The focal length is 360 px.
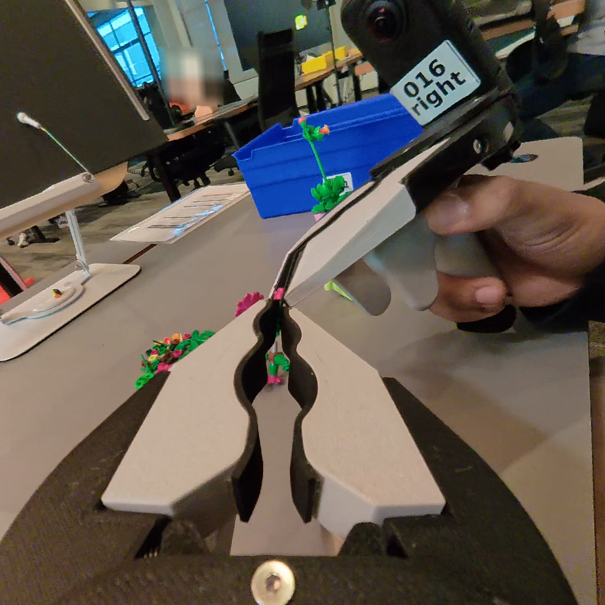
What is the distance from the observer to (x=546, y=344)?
0.244 meters

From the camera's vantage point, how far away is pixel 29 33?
1.433 ft

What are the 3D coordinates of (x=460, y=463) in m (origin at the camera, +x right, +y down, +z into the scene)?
(0.032, 0.033, 0.071)

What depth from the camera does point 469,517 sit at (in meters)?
0.061

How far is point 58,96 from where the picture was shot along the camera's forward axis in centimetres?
44.2

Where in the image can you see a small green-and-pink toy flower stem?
[275, 364]

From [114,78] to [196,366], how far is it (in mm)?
549

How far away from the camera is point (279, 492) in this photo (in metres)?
0.191

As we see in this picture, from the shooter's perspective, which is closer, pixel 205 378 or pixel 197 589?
pixel 197 589

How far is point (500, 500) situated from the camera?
6.4cm

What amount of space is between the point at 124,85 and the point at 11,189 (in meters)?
0.213

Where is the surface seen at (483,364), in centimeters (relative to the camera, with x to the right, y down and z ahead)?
(11.8, 4.3, 24.1)

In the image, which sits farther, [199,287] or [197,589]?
[199,287]

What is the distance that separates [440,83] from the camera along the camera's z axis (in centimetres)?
21.6

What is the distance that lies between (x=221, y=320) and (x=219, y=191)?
548 millimetres

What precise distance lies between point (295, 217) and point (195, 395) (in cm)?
50.5

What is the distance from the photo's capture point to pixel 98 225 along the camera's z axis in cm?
395.6

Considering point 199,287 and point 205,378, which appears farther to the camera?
point 199,287
